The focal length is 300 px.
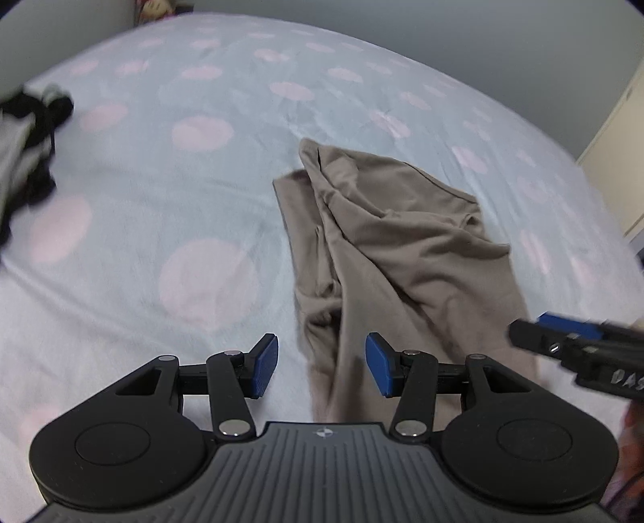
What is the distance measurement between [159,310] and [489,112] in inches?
36.72

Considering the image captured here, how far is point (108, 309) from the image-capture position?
0.535 feet

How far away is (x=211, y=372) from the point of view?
0.086 meters

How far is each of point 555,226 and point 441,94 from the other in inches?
17.40

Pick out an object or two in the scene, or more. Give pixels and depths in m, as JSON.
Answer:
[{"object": "beige-brown garment", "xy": [395, 241], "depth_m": 0.209}]

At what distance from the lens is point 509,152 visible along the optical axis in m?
0.541

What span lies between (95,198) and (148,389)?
21.7 centimetres

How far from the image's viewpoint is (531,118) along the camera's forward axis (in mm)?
1090

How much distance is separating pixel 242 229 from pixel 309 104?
250 mm

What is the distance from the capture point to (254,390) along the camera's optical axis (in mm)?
96

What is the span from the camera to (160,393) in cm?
7.1

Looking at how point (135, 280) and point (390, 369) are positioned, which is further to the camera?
point (135, 280)

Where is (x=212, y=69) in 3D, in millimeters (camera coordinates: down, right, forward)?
(-325, -181, 385)

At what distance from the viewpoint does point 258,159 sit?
27.9 centimetres

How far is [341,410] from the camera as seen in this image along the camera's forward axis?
6.38 inches

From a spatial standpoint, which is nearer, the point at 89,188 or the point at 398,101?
the point at 89,188

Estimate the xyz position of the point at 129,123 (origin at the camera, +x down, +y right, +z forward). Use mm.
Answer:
(-172, -229, 268)
